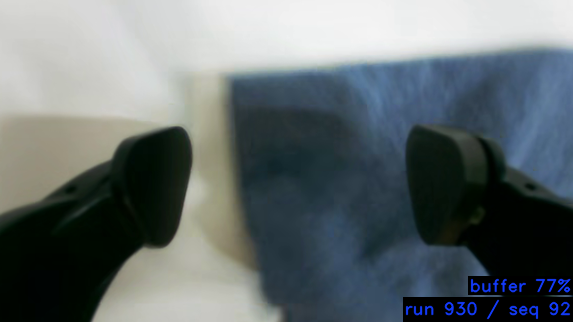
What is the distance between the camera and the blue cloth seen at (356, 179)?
0.141 metres
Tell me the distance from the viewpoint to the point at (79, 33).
0.134 metres
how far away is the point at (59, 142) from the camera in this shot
0.134 metres
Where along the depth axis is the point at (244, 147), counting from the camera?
0.139 metres
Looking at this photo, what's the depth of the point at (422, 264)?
0.144 metres
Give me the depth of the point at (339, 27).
0.144 metres
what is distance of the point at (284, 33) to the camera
0.142 metres
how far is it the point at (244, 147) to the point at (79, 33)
0.091 metres
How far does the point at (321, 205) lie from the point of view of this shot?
0.141 metres
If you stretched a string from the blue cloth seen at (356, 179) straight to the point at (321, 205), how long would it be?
0.022 metres
